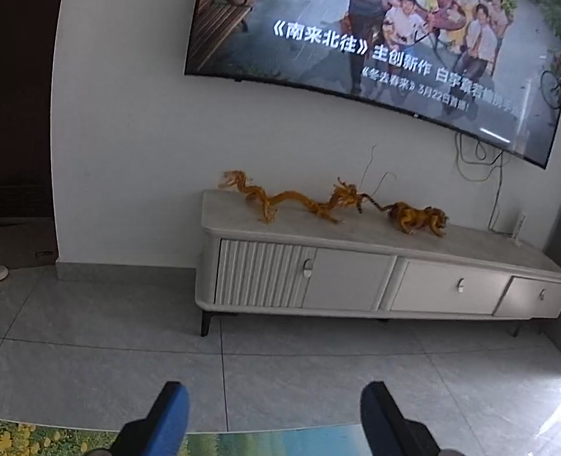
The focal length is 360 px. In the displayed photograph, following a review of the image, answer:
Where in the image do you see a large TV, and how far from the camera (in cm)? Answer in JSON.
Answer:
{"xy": [375, 15], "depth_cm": 101.6}

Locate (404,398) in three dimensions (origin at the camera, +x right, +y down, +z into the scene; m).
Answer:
(0.419, 0.550, 1.049)

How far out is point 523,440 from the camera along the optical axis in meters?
0.899

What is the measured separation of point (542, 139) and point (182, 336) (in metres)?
1.705

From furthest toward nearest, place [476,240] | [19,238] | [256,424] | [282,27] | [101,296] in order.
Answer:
[19,238] > [476,240] > [101,296] > [282,27] > [256,424]

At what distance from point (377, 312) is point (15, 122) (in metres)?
2.021

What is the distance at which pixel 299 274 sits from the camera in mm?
1123

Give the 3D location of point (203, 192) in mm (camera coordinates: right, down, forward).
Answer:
(-268, -129, 1258)

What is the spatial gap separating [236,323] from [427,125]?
1.044 m

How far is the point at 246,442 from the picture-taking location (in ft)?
1.176

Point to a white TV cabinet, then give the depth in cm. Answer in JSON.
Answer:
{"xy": [369, 273], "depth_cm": 117.0}

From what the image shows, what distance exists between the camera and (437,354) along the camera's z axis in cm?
129.7

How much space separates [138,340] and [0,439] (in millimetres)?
837

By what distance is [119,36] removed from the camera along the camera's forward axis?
99.2 centimetres

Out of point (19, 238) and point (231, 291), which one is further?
point (19, 238)

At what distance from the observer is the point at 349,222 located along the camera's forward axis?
1.231 metres

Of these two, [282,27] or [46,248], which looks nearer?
[282,27]

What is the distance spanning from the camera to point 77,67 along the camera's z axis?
1.008 meters

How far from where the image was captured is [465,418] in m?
0.988
